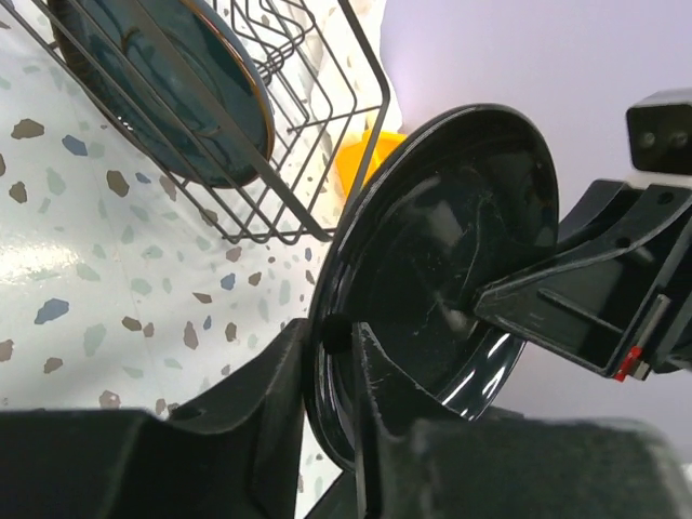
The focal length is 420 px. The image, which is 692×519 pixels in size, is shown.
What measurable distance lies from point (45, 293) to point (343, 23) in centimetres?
46.2

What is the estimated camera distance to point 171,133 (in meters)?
0.273

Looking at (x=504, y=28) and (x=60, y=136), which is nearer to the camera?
(x=60, y=136)

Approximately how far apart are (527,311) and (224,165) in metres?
0.202

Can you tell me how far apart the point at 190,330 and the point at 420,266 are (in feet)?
0.682

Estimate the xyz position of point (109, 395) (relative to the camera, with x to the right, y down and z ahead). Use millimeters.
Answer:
(-149, 81, 255)

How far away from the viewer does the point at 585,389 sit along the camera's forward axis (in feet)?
2.240

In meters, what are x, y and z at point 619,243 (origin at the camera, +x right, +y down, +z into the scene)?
(0.131, -0.009, 0.205)

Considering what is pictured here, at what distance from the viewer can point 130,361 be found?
10.63 inches

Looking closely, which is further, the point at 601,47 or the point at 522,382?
the point at 522,382

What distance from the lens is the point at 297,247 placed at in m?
0.445

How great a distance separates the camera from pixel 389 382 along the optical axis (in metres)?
0.092

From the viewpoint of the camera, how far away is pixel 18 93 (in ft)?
0.814

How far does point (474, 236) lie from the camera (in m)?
0.192

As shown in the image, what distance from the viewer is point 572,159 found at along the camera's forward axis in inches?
24.99

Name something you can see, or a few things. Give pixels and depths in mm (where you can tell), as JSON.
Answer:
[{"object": "teal plate", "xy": [185, 88]}, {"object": "black plate", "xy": [454, 249], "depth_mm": 188}, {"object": "rack", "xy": [315, 130], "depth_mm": 526}]

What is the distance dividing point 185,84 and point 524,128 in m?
0.183
